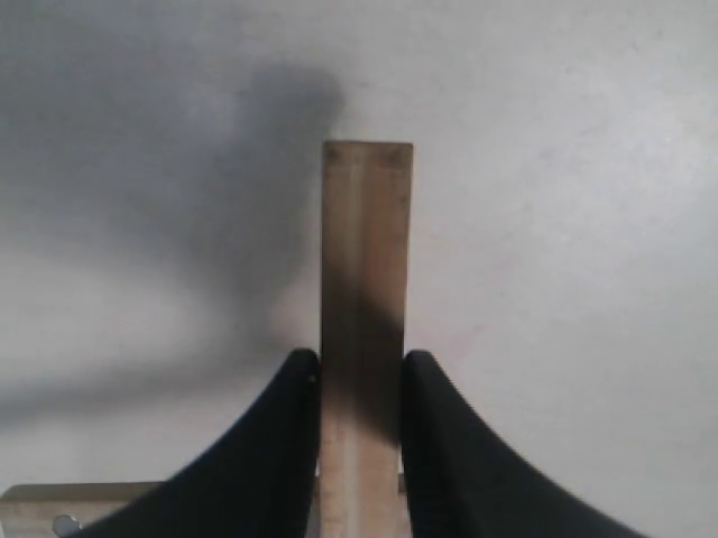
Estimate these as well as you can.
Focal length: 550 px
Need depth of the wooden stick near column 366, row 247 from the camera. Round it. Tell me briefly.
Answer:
The distance between the lens and the wooden stick near column 366, row 247 is 0.10 meters.
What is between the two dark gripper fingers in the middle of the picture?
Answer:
It is a long, flat brown strip that looks like wood.
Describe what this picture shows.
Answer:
Two black gripper fingers sit on either side of a long brown strip above a pale, shadowed surface, with part of another brown piece at the bottom left.
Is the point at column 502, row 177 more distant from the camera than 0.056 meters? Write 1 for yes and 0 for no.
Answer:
1
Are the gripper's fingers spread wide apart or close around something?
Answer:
Close around something
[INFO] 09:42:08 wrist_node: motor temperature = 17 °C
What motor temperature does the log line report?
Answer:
17 °C
